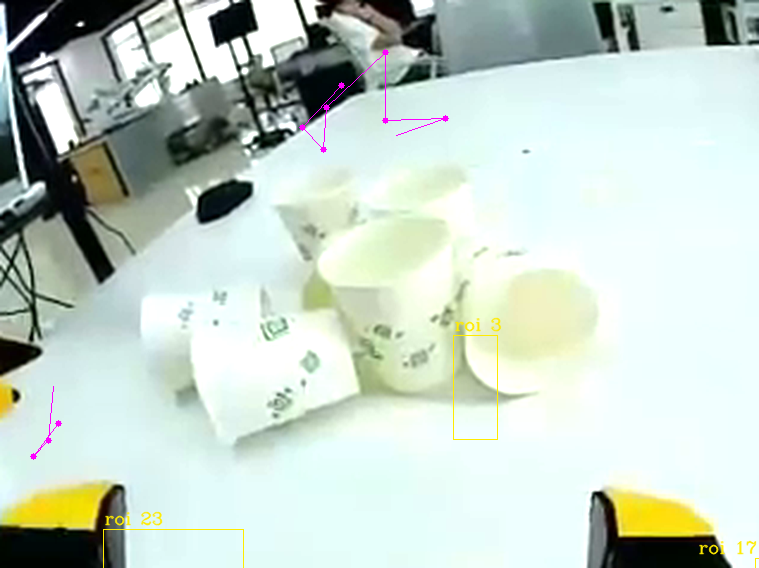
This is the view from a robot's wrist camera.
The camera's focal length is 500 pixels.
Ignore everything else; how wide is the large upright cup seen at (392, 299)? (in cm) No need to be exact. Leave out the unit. 7
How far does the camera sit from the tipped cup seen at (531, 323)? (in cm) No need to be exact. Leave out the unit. 24
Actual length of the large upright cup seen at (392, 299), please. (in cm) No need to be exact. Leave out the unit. 11
